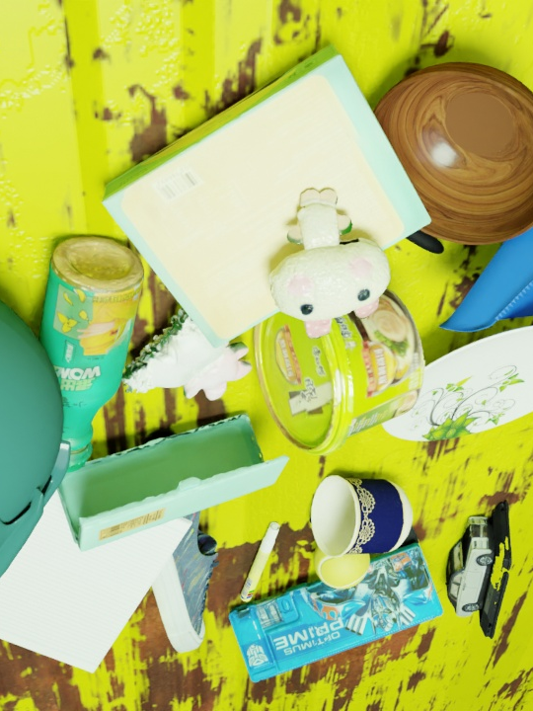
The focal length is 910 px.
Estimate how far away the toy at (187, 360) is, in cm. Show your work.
Edge pixels: (144, 346), (225, 392)
True span ≈ 7.9 cm
Apparent span = sqrt((225 - 144)^2 + (392 - 346)^2) = 93 px
Depth = focal length * true span / apparent span = 910 * 7.9 / 93 = 77.3 cm
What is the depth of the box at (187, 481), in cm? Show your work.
Edge pixels: (71, 530), (287, 457)
True span ≈ 19.8 cm
Apparent span = sqrt((287 - 71)^2 + (530 - 457)^2) = 228 px
Depth = focal length * true span / apparent span = 910 * 19.8 / 228 = 79.0 cm
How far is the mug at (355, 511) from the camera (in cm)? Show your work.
Edge pixels: (310, 515), (412, 515)
True span ≈ 11.3 cm
Apparent span = 412 - 310 = 102 px
Depth = focal length * true span / apparent span = 910 * 11.3 / 102 = 100.8 cm
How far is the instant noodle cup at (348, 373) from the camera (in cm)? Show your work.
Edge pixels: (263, 396), (422, 343)
True span ≈ 14.2 cm
Apparent span = sqrt((422 - 263)^2 + (396 - 343)^2) = 168 px
Depth = focal length * true span / apparent span = 910 * 14.2 / 168 = 76.9 cm
